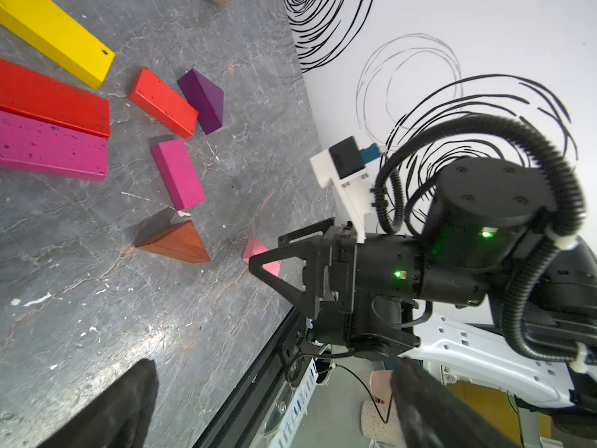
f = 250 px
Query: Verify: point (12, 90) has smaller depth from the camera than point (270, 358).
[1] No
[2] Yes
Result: 2
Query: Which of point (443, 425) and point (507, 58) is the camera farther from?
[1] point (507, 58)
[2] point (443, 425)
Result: 1
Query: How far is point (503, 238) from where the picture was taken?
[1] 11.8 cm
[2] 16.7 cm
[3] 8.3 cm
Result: 2
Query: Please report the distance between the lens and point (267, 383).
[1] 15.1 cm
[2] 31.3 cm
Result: 2
